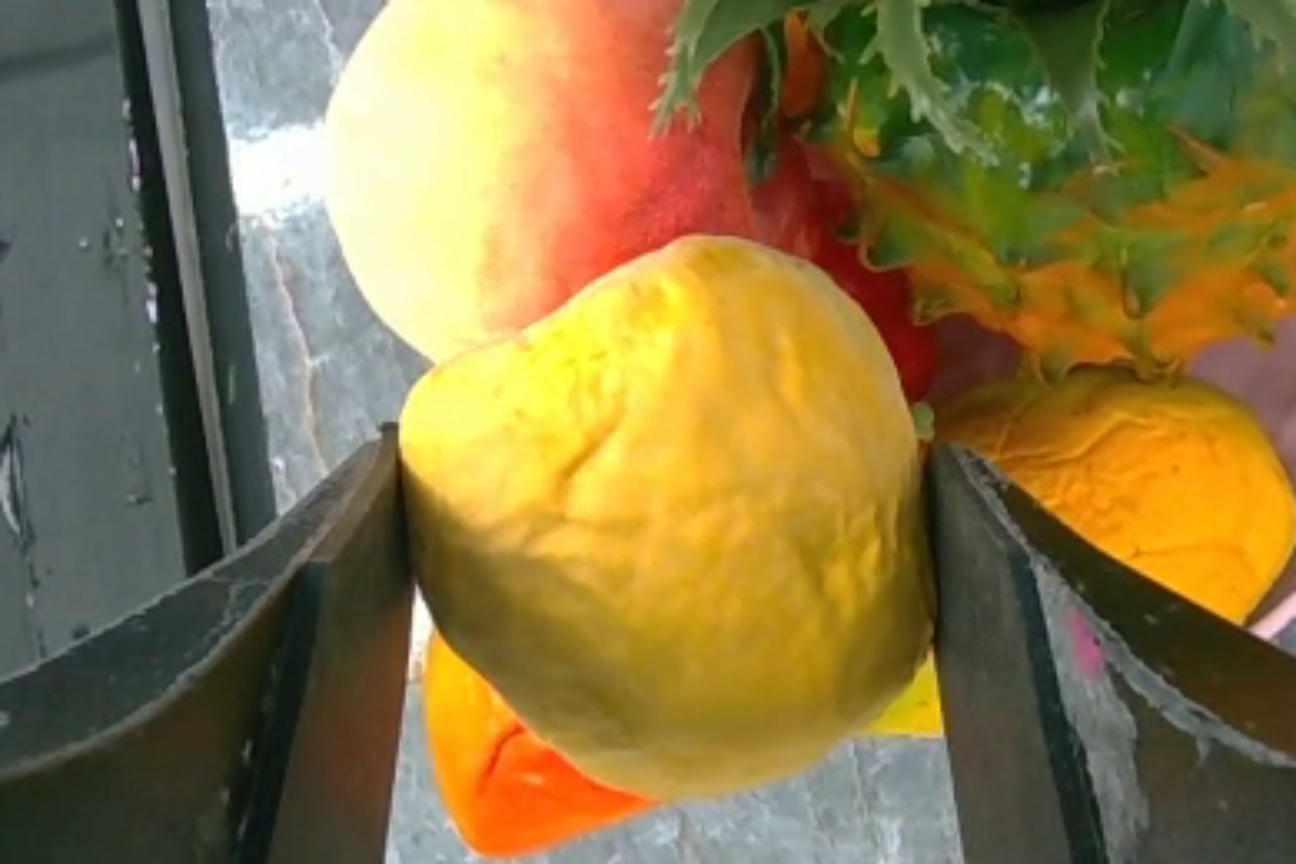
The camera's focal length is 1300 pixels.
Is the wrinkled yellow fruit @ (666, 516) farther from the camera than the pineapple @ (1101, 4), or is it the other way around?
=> The pineapple.
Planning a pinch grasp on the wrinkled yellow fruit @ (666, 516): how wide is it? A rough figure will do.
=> 5 centimeters.
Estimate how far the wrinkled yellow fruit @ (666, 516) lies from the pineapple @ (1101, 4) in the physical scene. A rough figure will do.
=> 7 centimeters.
